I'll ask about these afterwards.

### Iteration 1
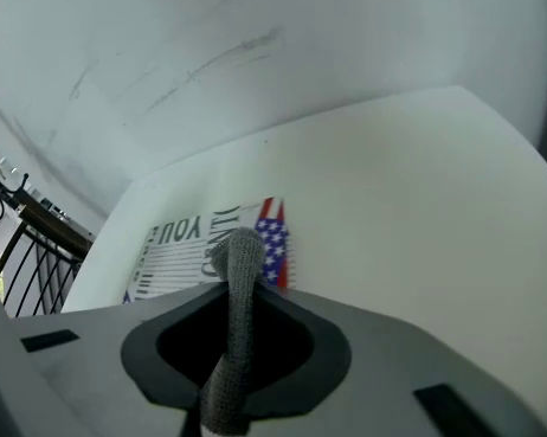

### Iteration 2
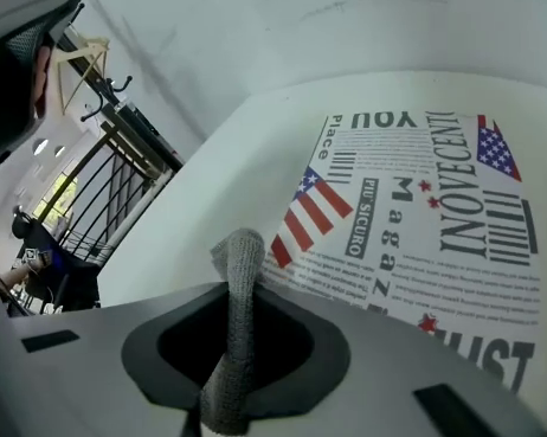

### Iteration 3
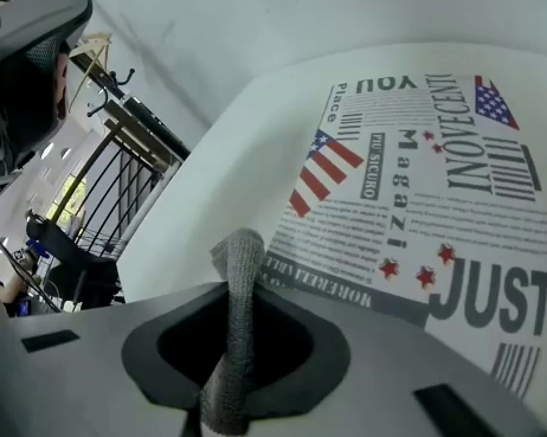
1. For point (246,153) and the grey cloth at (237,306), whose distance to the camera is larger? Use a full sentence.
Of the two, point (246,153) and the grey cloth at (237,306), the farther is point (246,153).
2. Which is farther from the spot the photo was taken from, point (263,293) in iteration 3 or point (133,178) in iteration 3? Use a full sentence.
Of point (263,293) in iteration 3 and point (133,178) in iteration 3, the one sitting further away is point (133,178) in iteration 3.
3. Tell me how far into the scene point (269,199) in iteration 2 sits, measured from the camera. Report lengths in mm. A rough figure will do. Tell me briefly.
Point (269,199) in iteration 2 appears at a camera distance of 197mm.
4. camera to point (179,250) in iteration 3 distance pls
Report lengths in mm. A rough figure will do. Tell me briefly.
Point (179,250) in iteration 3 lies at roughly 215mm from the camera.
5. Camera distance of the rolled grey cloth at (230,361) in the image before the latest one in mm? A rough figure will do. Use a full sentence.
The depth of the rolled grey cloth at (230,361) in the image before the latest one is 87mm.
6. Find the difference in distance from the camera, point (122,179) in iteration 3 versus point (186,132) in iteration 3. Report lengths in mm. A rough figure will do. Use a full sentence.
The difference in camera distance, point (122,179) in iteration 3 minus point (186,132) in iteration 3, is 1417mm.
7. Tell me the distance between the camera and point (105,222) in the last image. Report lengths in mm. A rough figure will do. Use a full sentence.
Relative to the camera, point (105,222) in the last image sits at a depth of 1990mm.
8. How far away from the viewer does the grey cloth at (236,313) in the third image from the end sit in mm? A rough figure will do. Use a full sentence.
The z-distance from the camera to the grey cloth at (236,313) in the third image from the end is 93mm.
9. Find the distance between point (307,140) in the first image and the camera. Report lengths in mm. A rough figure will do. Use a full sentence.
The camera's distance to point (307,140) in the first image comes out to 237mm.
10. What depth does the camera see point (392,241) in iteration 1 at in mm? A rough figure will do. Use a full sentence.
In camera coordinates, point (392,241) in iteration 1 has a depth of 134mm.
